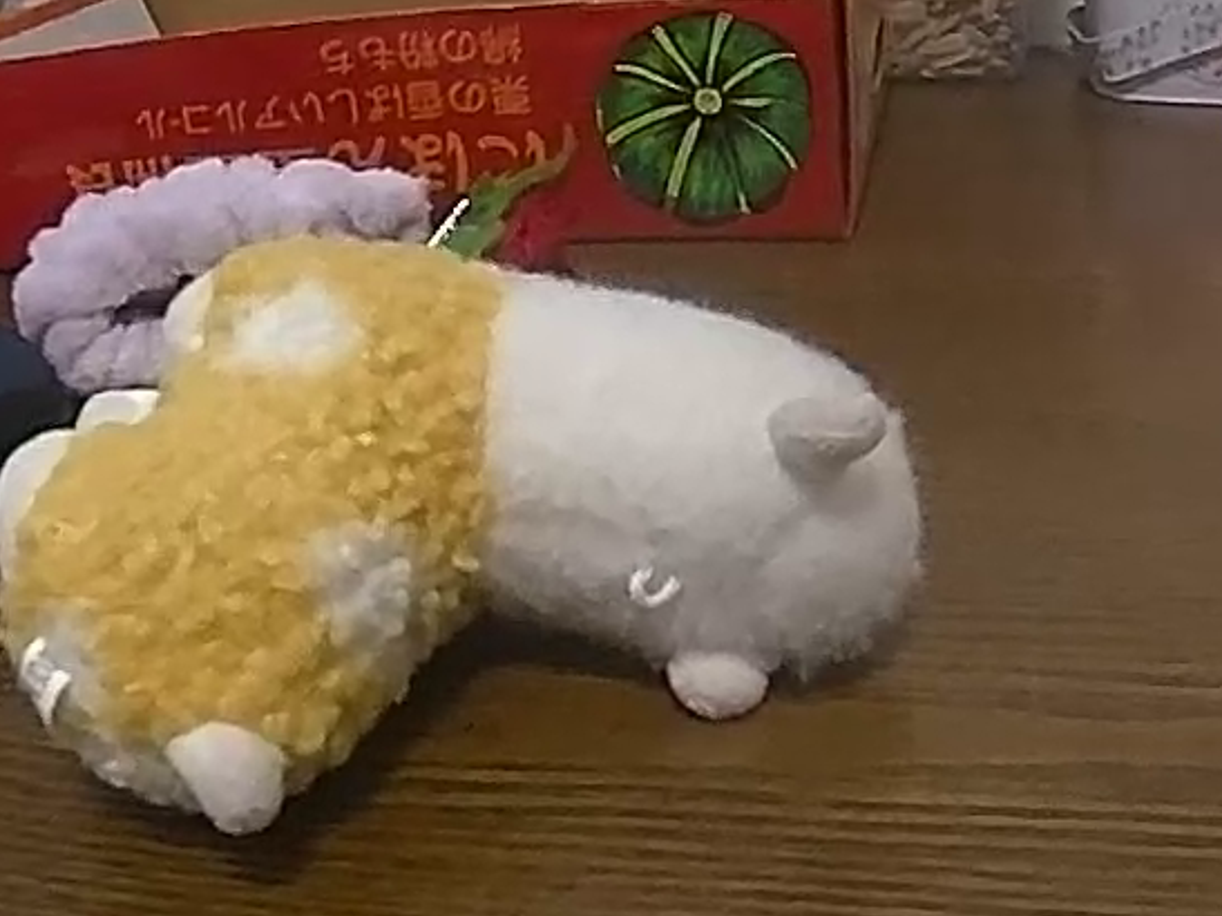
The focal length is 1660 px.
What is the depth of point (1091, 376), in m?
0.329
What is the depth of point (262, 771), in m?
0.205
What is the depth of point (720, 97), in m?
0.415
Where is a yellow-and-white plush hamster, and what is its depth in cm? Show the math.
Pixel: (380, 436)
Edges: (3, 599), (870, 389)
Apparent size = sqrt((870 - 3)**2 + (599 - 389)**2) = 892 px
Physical size ~ 12.0 cm
Depth = focal length * physical size / apparent size = 1660 * 12.0 / 892 = 22.3 cm
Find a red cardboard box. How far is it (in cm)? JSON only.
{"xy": [691, 63], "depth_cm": 41.2}
